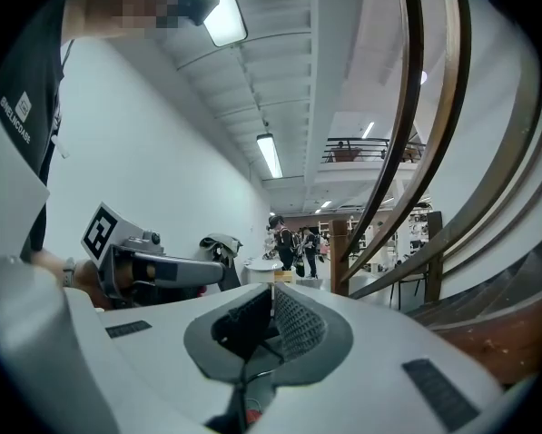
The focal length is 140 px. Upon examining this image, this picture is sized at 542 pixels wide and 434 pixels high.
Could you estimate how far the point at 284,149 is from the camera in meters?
2.139

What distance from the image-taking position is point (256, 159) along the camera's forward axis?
243.5 cm

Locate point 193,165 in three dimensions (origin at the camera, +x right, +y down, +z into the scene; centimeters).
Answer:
(-76.6, -50.8, 121.1)

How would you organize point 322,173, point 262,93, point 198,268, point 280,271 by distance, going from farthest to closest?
point 322,173 → point 280,271 → point 262,93 → point 198,268

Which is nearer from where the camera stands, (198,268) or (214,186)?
(198,268)

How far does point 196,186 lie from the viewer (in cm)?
124.9

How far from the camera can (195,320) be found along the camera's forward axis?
5.3cm

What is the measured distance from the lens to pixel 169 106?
0.825m

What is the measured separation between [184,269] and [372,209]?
0.916m

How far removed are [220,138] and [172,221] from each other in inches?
51.24

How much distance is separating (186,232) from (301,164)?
7.578 ft

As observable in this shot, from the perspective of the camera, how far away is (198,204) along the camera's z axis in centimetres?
127.0

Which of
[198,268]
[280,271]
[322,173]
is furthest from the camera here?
[322,173]

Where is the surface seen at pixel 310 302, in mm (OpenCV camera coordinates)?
(24, 53, 74)

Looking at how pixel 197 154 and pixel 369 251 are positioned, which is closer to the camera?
pixel 369 251

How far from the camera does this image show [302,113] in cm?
142.8

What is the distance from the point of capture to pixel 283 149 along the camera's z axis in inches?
84.24

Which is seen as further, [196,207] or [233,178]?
[233,178]

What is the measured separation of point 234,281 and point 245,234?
1.071m

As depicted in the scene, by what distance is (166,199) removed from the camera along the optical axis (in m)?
0.908

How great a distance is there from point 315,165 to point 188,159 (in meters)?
1.870

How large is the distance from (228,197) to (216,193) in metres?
0.269

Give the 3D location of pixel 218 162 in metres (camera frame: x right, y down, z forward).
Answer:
(-0.672, -0.688, 1.618)
